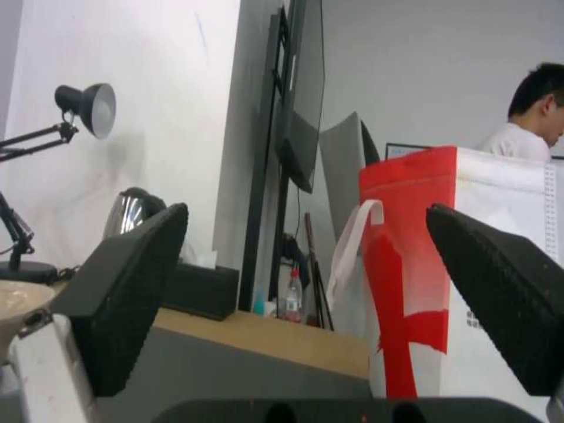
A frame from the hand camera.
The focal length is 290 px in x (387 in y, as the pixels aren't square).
Distance from camera to the spot at pixel <352, 316> minus distance to the spot at pixel <350, 381>: what is it?
Answer: 93.6 inches
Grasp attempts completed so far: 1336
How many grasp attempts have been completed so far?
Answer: So far, 1336 grasp attempts have been completed.
The spot at pixel <296, 345> to the takeout bag seen at <416, 252>, how far?
Answer: 17.7 inches
For the spot at pixel <296, 345> and the spot at pixel <261, 76>, which is farther from the camera?
Answer: The spot at pixel <261, 76>
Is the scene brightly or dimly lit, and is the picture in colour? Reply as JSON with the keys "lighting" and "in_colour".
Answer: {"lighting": "bright", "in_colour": true}
Who's closer to the camera, the spot at pixel <237, 232> or the takeout bag seen at <416, 252>?
Answer: The takeout bag seen at <416, 252>
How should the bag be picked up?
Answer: Gently, by its handle
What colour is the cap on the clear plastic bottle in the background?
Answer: Red
